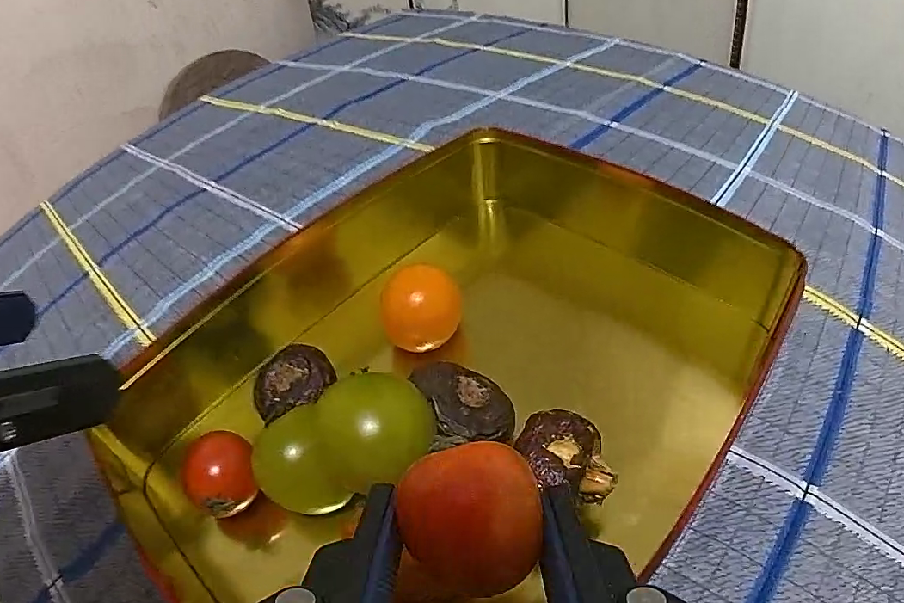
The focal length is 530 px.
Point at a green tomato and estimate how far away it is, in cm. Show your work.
Pixel: (377, 423)
Opposite edges: (323, 446), (431, 409)
Apparent size = √((431 − 323)² + (446 − 409)²) = 114 px
Real size ≈ 3.3 cm
Distance from the camera = focal length × real size / apparent size = 530 × 3.3 / 114 = 15.3 cm
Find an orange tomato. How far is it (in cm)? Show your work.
Pixel: (420, 303)
Opposite edges: (421, 264), (421, 351)
Apparent size = 351 − 264 = 87 px
Real size ≈ 3.5 cm
Distance from the camera = focal length × real size / apparent size = 530 × 3.5 / 87 = 21.3 cm
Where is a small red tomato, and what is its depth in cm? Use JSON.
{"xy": [219, 481], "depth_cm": 16.4}
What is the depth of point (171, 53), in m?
1.258
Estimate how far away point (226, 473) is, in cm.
16.5
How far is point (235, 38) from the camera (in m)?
1.384
